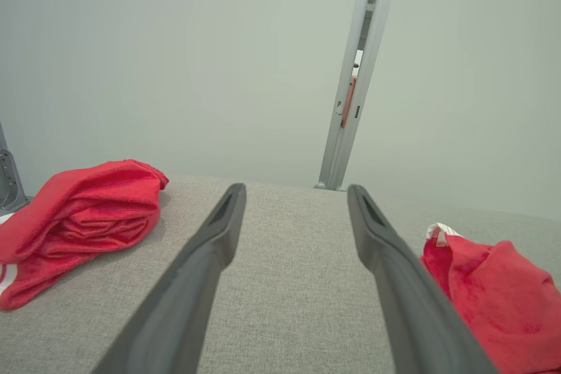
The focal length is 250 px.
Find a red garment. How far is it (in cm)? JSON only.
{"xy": [91, 214], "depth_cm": 24.2}
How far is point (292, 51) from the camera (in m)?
0.662
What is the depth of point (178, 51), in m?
0.652
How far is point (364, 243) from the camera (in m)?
0.082
